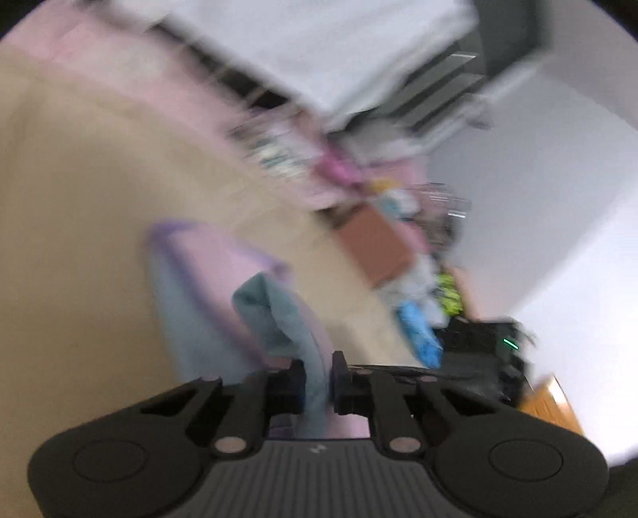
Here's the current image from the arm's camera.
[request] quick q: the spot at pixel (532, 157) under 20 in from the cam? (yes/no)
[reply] No
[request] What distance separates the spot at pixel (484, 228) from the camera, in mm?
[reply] 1143 mm
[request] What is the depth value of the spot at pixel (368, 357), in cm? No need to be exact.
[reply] 38 cm
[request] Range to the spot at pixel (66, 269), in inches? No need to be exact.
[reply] 4 in
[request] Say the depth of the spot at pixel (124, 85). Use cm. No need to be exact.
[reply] 26 cm
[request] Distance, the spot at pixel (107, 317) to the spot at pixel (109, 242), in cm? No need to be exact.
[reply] 6 cm
